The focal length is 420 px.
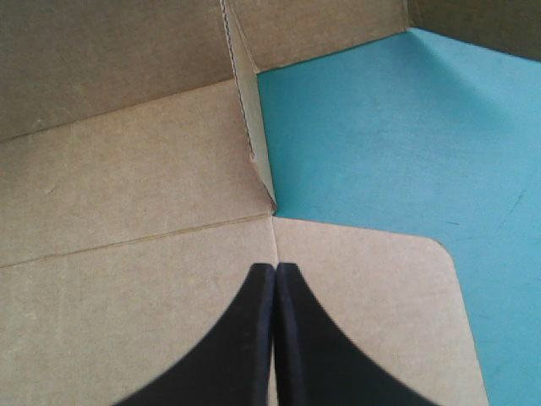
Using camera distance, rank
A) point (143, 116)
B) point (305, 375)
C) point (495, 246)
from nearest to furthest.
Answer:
point (305, 375), point (495, 246), point (143, 116)

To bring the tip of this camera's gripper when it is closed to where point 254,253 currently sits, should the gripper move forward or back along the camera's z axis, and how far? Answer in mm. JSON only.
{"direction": "forward", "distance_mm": 124}

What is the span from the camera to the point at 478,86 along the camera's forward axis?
0.822 ft

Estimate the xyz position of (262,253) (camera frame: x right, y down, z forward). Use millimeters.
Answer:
(-4, 41, 246)

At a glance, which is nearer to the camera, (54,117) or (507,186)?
(507,186)

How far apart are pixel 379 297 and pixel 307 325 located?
160mm

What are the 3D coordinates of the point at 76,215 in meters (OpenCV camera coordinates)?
(-0.137, 0.023, 0.298)

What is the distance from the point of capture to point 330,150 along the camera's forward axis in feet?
0.86

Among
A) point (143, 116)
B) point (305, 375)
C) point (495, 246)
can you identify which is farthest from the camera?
point (143, 116)

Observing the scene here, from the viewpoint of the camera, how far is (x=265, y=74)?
29.0 cm

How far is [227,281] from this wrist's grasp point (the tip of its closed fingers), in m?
0.13

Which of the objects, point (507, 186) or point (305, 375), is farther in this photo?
point (507, 186)

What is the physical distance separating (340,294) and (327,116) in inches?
4.38

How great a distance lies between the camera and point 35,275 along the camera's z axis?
292mm

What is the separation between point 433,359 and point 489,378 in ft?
0.09

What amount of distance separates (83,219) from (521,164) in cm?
28.0

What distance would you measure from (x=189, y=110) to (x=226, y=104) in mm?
28

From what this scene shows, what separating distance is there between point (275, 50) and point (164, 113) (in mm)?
91

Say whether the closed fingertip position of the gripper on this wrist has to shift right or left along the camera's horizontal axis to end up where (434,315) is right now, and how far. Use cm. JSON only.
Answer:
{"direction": "right", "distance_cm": 8.8}

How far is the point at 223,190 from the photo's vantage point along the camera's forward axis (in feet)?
0.89

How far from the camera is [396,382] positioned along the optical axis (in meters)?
0.07

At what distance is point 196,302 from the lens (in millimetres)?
248

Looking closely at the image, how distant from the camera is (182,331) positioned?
24.3 cm

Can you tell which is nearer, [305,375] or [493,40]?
[305,375]

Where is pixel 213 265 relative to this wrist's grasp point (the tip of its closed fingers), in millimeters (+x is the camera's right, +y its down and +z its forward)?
(-35, 17, 130)

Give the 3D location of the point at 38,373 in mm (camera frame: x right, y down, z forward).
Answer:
(-146, 120, 266)

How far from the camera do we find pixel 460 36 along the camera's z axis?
0.26 metres
